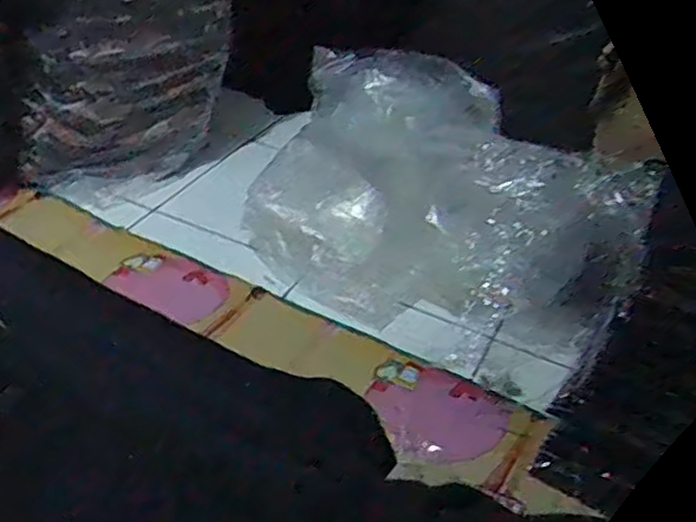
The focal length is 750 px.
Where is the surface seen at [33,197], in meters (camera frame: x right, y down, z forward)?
(-0.512, -0.103, 1.217)

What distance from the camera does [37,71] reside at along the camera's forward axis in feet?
3.951

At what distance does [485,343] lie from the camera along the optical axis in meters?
1.069

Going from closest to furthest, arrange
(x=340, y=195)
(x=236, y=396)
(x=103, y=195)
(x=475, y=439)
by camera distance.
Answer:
(x=236, y=396), (x=475, y=439), (x=340, y=195), (x=103, y=195)

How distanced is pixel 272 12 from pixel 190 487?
1077 millimetres

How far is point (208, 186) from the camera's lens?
4.125ft

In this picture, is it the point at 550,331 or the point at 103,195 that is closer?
the point at 550,331

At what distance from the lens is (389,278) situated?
1091mm

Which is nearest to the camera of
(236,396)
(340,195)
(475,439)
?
(236,396)

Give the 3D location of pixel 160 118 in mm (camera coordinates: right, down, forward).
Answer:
(-342, -259, 1360)

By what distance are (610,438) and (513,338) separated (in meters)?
0.274

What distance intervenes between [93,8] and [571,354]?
0.909 meters

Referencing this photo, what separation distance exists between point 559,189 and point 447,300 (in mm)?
220

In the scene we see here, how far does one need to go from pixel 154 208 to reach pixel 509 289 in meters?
0.647

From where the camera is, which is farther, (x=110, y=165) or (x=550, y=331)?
(x=110, y=165)

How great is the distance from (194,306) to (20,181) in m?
0.397

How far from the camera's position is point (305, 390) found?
1.793ft

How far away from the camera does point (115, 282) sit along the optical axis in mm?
1146

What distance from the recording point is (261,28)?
1.411 m

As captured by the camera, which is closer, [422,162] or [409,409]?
[409,409]

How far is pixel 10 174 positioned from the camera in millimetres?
1249

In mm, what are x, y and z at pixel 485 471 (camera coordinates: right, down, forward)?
(162, 249, 883)

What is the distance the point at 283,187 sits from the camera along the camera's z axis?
115.7 cm
